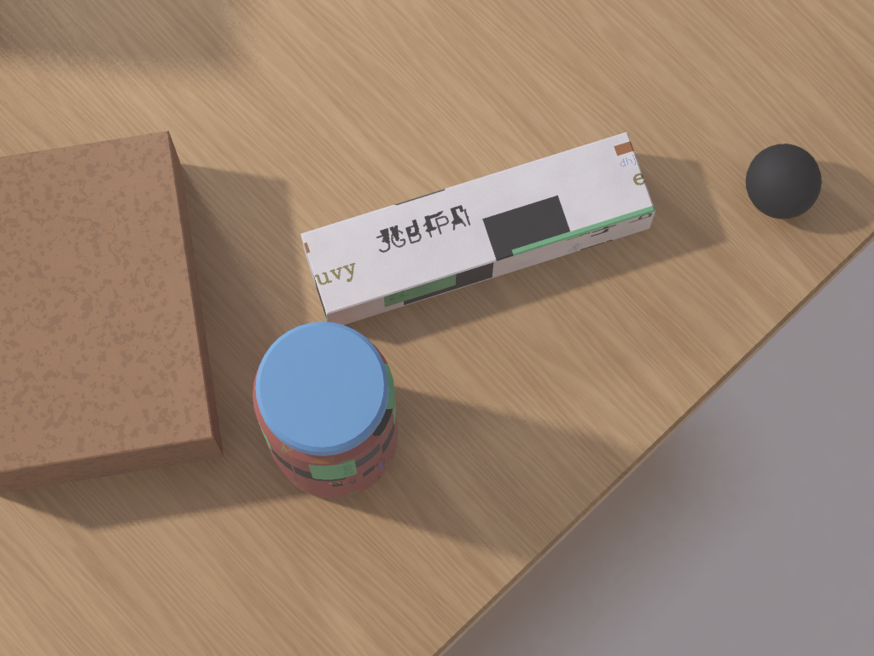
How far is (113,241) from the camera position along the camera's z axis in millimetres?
1224

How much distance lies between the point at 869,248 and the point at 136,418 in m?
0.959

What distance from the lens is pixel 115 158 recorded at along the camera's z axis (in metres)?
1.233

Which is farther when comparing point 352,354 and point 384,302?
point 384,302

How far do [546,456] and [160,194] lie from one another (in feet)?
0.795

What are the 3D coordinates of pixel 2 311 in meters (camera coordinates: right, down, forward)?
(-0.219, -0.008, 1.216)

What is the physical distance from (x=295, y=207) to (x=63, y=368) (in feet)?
0.531

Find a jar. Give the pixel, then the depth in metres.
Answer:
[327, 409], 1.126 metres

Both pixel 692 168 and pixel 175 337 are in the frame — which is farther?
pixel 692 168

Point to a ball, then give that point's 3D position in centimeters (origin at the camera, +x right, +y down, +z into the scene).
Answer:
(783,181), at (18.0, -7.6, 125.3)

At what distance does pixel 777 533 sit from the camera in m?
1.957

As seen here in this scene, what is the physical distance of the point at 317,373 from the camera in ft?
3.705

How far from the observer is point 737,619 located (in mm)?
1942

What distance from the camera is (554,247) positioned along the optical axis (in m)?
1.258

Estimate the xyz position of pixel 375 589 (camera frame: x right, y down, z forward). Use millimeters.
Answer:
(-32, 135, 1247)

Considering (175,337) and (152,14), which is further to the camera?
(152,14)

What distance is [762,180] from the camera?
125.8 centimetres

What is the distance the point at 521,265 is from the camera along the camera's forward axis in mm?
1274

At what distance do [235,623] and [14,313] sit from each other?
196 mm
